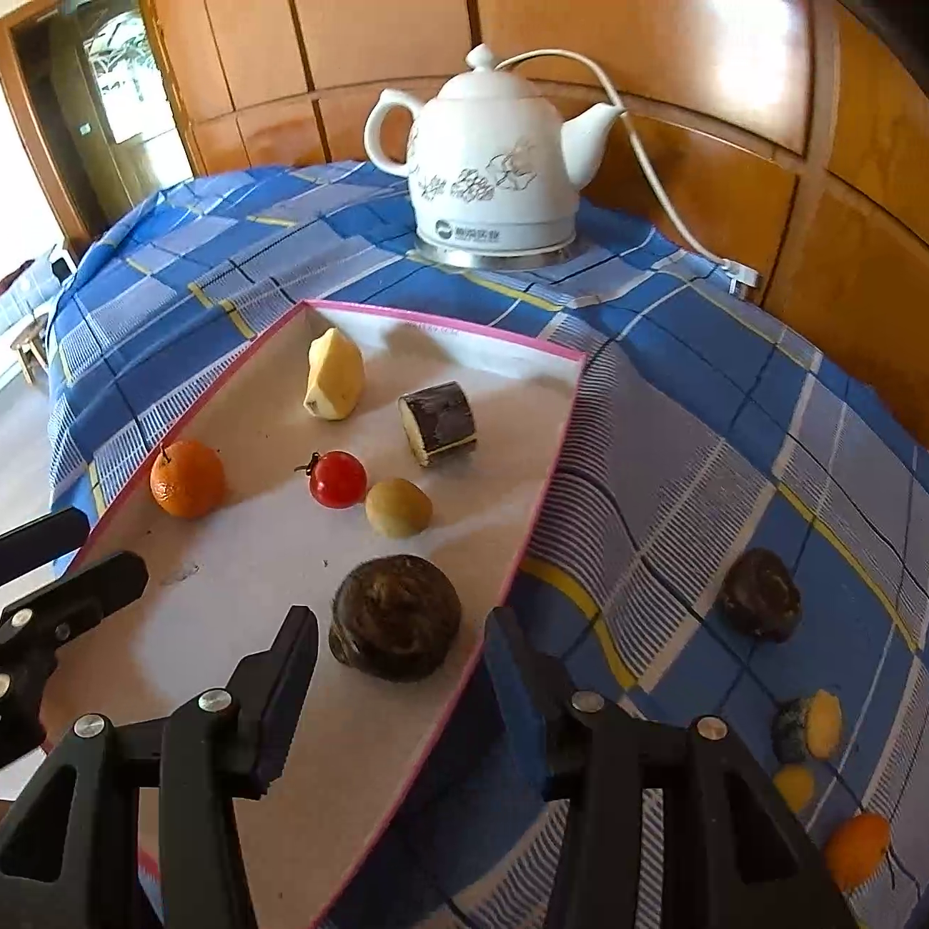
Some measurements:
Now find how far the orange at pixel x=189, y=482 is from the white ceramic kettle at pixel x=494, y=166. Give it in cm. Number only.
29.5
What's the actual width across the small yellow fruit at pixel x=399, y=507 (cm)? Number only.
2.8
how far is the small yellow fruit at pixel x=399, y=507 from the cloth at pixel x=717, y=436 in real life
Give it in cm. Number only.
19.1
